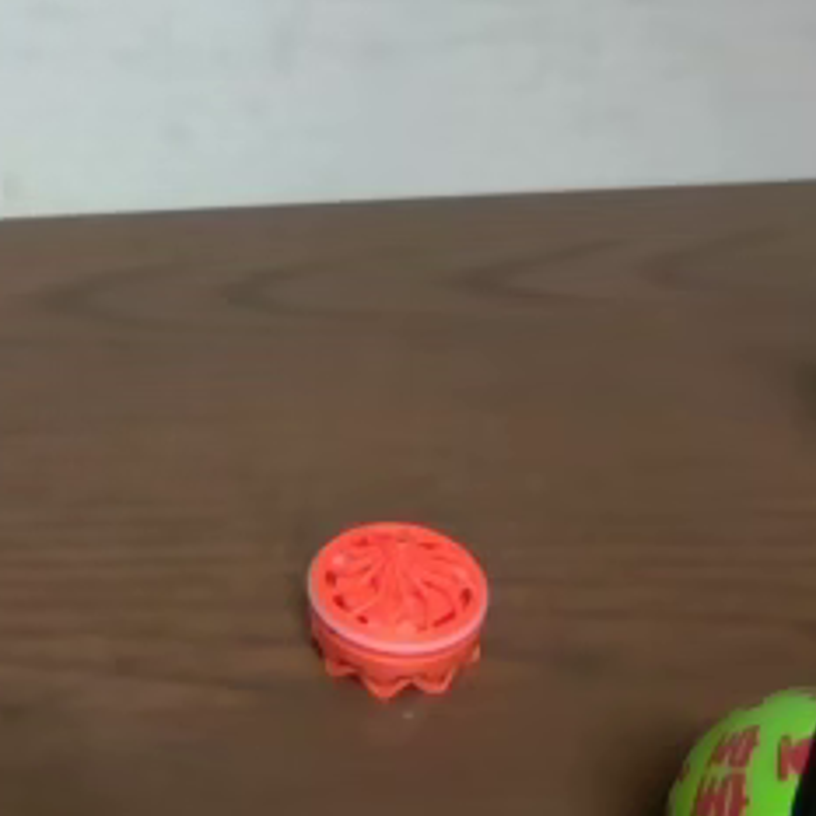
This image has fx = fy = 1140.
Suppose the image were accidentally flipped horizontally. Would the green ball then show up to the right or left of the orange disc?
left

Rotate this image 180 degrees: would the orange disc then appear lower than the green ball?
yes

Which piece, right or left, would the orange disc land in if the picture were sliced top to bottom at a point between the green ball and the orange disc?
left

